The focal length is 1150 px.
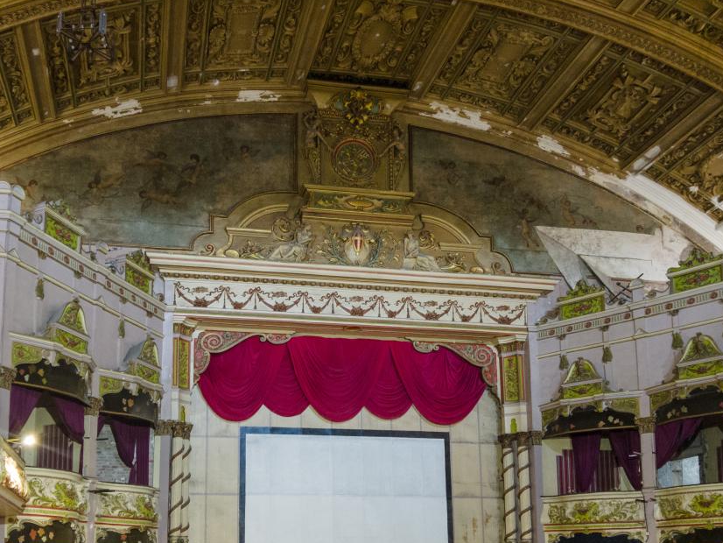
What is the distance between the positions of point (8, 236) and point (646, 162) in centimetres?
1548

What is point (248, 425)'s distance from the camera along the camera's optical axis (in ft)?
84.0

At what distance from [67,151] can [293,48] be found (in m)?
5.37

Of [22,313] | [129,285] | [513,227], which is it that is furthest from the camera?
[513,227]

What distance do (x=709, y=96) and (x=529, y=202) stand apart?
487 cm

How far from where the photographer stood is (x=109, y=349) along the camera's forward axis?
2177 cm

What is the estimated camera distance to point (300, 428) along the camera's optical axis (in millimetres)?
25863

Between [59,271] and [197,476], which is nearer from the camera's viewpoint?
[59,271]

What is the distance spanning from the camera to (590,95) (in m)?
26.3

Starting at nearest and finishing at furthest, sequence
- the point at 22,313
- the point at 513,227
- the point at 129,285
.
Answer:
the point at 22,313
the point at 129,285
the point at 513,227

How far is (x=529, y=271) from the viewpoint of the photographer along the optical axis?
1061 inches

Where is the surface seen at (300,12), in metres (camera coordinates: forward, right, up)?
(24.09, -1.27, 5.39)

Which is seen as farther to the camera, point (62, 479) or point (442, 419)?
point (442, 419)

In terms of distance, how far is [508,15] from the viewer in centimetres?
2433

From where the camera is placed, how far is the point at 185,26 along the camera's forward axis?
23.7 meters

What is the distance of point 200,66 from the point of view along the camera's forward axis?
82.6 ft

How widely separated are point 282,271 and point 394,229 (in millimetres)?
2957

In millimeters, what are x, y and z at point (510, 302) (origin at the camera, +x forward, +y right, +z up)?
(26568, 3457, -720)

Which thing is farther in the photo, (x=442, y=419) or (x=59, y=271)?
(x=442, y=419)

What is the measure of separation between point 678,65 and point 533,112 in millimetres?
3874

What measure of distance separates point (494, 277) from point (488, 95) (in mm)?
4325

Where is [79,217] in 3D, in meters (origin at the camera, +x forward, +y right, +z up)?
(24.54, -5.98, 1.14)

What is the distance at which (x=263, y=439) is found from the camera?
25.6m
